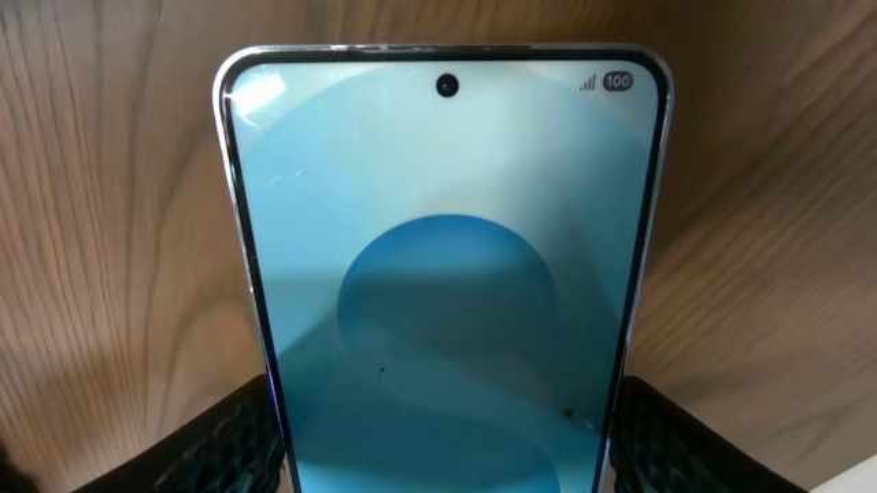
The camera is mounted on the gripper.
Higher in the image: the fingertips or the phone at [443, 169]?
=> the phone at [443, 169]
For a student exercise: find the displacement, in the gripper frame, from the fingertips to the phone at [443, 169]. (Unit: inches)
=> 0.0 to the right / 2.0 up / 0.0 forward
